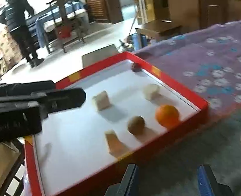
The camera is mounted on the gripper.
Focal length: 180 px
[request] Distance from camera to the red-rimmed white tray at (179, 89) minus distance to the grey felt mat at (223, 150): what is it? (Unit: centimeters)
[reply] 9.2 cm
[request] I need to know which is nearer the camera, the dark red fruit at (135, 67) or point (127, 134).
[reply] point (127, 134)
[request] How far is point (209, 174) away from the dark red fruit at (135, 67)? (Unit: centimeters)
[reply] 30.9 cm
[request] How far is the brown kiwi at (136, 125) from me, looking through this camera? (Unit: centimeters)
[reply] 24.0 cm
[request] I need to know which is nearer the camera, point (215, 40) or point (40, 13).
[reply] point (215, 40)
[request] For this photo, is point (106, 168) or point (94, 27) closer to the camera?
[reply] point (106, 168)
